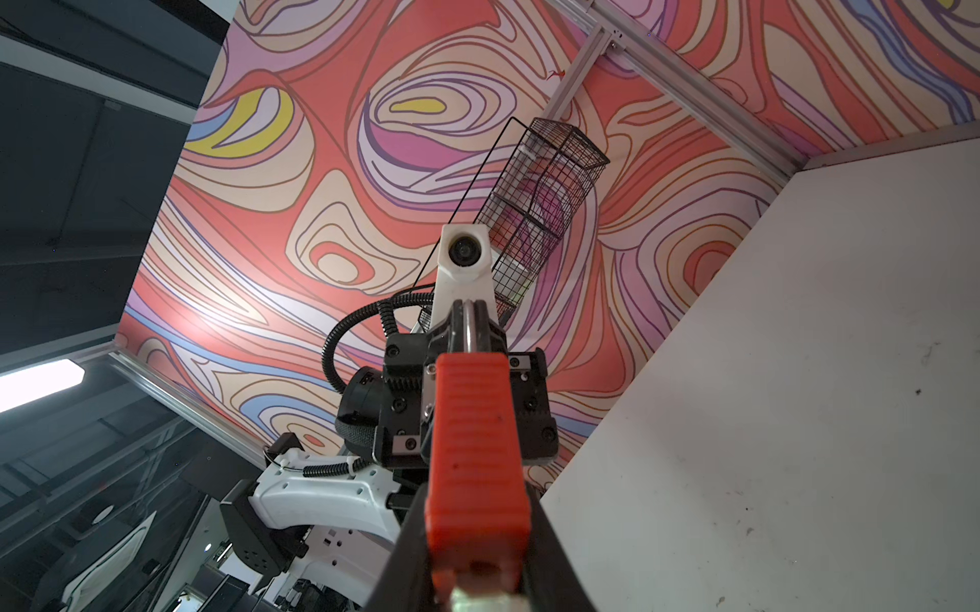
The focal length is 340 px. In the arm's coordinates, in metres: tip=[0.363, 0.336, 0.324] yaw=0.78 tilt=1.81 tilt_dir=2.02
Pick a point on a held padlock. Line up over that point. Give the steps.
Held padlock: at (478, 455)
Spot straight below the gripper: below the image
Offset right in the image ≈ 0.017 m
Offset up in the image ≈ -0.014 m (measured in the arm's xy plane; from this camera angle, the point appears above the landing spot)
Image right, in the arm's axes = (cos(yaw), sin(yaw)) = (cos(0.78), sin(0.78)) = (0.711, 0.703)
Image up, in the arm's axes = (-sin(yaw), cos(yaw)) = (-0.703, 0.711)
Move = offset right · image right + offset up · image up = 0.017 · (0.711, 0.703) + (-0.014) · (-0.703, 0.711) = (0.022, 0.002) m
Target = tip + move = (0.363, 0.336) + (0.022, 0.002) = (0.385, 0.338) m
Length of the move = √(0.022² + 0.002²) = 0.022 m
Lined up to begin with (within 0.02 m)? 0.022 ≥ 0.02, so no
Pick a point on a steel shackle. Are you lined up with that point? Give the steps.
Steel shackle: at (468, 337)
Spot straight below the gripper: below the image
Offset right in the image ≈ 0.029 m
Offset up in the image ≈ 0.043 m
Image right, in the arm's axes = (cos(yaw), sin(yaw)) = (cos(0.78), sin(0.78)) = (0.711, 0.703)
Image up, in the arm's axes = (-sin(yaw), cos(yaw)) = (-0.703, 0.711)
Move = offset right · image right + offset up · image up = 0.029 · (0.711, 0.703) + 0.043 · (-0.703, 0.711) = (-0.010, 0.051) m
Target = tip + move = (0.363, 0.336) + (-0.010, 0.051) = (0.353, 0.387) m
Length of the move = √((-0.010)² + 0.051²) = 0.052 m
Lined up (within 0.02 m)? 0.052 ≥ 0.02, so no
